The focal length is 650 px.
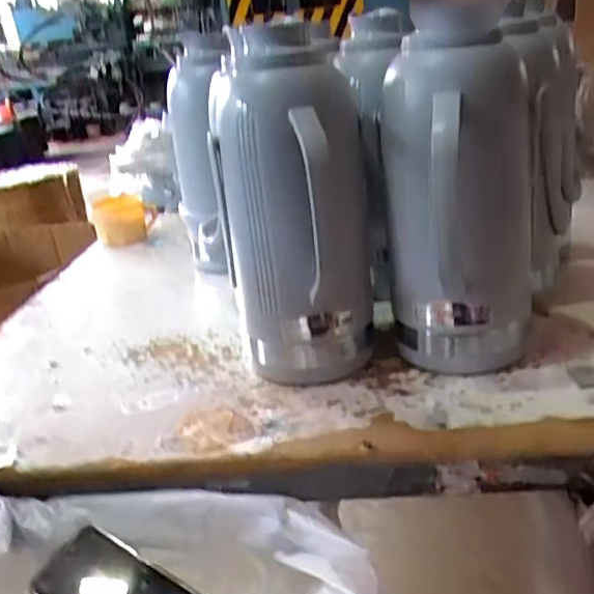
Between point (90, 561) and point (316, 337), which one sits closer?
point (90, 561)

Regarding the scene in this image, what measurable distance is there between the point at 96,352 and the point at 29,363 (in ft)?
0.306

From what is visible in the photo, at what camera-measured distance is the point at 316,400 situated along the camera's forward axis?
2.347 feet

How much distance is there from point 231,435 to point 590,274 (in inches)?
24.39

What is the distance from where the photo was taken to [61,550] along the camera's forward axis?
1.976ft

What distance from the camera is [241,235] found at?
2.378 ft

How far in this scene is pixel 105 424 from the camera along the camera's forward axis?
0.726 metres

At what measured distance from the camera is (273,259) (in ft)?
2.319

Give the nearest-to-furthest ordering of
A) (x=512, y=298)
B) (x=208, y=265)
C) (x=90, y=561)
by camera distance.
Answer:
(x=90, y=561)
(x=512, y=298)
(x=208, y=265)

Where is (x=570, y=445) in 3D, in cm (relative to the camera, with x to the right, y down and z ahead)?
(25.8, 14.0, 60.7)

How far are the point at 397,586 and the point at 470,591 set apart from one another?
0.095 metres

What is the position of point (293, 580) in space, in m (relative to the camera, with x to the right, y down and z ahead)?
(-0.003, 0.272, 0.621)

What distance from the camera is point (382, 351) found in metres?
0.809

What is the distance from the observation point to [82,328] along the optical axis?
0.998 m

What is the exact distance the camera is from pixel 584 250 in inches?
42.06

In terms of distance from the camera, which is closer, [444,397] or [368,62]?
[444,397]

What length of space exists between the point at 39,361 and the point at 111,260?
396mm

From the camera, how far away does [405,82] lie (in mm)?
684

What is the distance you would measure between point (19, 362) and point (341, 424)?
49.5 centimetres

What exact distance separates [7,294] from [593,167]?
1344 millimetres

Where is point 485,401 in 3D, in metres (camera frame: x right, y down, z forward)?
(0.199, 0.111, 0.682)

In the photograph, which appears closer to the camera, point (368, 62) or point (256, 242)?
point (256, 242)

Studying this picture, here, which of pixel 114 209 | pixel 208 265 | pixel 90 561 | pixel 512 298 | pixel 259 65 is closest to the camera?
pixel 90 561
